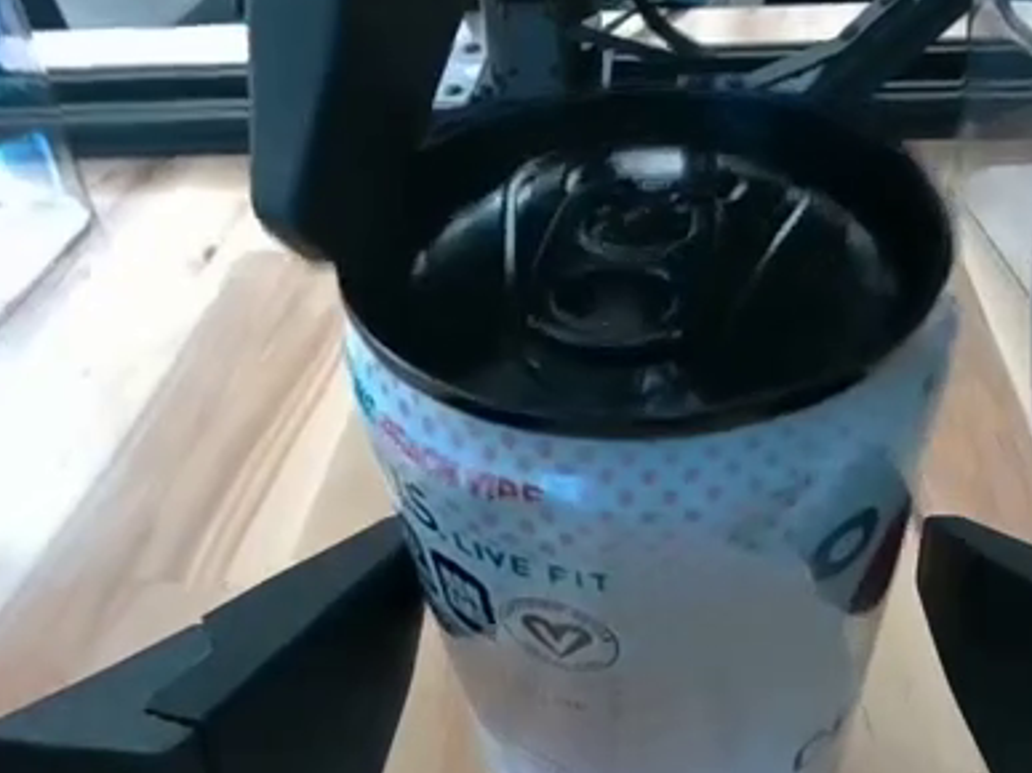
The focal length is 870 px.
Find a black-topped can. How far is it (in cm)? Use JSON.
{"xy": [652, 310], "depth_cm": 8.3}
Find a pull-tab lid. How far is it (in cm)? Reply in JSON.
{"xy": [676, 262], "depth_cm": 8.5}
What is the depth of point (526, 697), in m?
0.092
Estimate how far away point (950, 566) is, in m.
0.100
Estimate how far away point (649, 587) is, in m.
0.075
